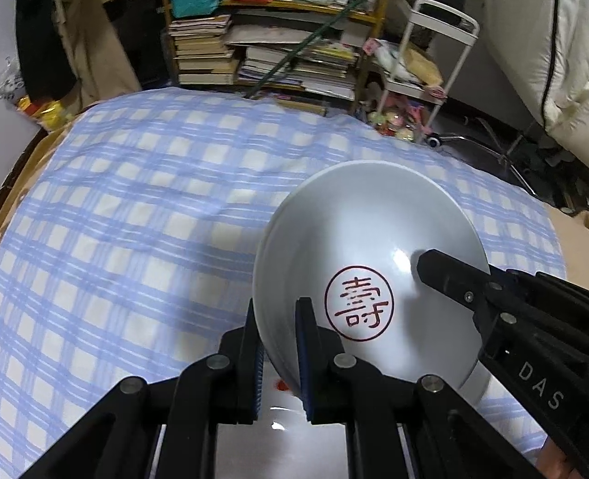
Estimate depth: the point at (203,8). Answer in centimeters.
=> The depth is 60.8 centimeters.
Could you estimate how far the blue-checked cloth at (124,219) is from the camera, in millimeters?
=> 270 millimeters.
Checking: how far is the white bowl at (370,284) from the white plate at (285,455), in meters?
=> About 0.176 meters, straight-line.
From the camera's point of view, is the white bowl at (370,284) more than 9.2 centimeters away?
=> Yes
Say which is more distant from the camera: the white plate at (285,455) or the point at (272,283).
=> The more distant is the white plate at (285,455).
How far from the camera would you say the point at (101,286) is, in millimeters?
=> Depth: 233 millimeters.
